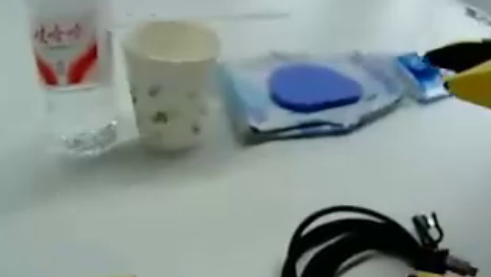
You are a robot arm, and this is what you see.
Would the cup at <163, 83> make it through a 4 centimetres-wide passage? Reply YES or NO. NO
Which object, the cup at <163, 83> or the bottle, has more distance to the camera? the cup
